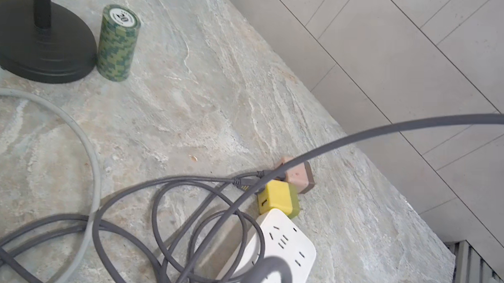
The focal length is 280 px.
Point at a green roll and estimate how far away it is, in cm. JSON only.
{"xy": [120, 21], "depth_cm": 29.1}
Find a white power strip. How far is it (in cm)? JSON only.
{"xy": [289, 244], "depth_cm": 29.8}
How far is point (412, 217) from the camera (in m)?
0.497
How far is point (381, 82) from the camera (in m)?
0.525
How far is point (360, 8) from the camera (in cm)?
50.0
